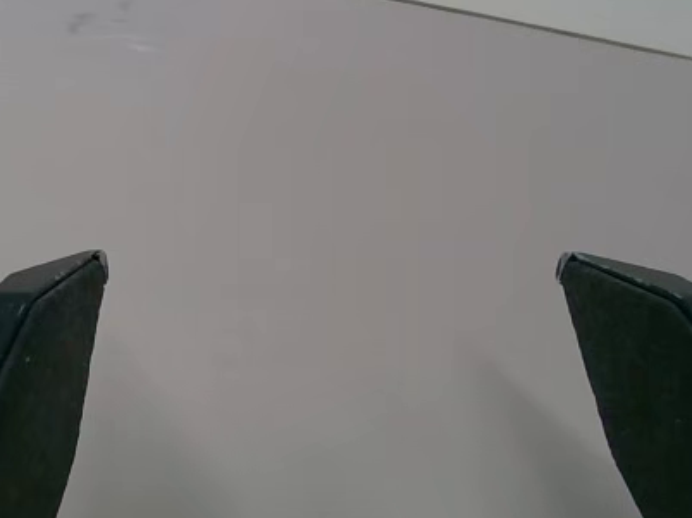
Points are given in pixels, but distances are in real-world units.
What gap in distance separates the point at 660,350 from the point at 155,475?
0.246 ft

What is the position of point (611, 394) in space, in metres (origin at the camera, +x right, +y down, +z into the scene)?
(0.035, 0.018, 0.093)

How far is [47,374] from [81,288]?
0.018 m

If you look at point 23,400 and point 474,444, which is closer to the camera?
point 23,400

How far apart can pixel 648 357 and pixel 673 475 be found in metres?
0.013

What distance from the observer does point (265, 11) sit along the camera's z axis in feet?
0.846

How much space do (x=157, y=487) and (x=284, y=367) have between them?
0.035 m

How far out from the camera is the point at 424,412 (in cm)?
12.9

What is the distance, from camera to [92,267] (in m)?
0.092

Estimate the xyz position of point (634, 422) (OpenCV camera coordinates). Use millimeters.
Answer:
(35, 20, 87)

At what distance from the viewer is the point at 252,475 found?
115 mm

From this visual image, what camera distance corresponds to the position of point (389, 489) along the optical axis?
120 mm

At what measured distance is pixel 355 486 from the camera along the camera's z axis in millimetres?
119

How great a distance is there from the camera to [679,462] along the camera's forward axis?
0.258ft

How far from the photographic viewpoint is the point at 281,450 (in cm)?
12.1

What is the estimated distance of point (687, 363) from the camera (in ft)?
0.252

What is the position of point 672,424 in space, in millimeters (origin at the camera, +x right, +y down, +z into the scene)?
(36, 18, 80)

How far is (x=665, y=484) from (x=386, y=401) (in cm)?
5.7
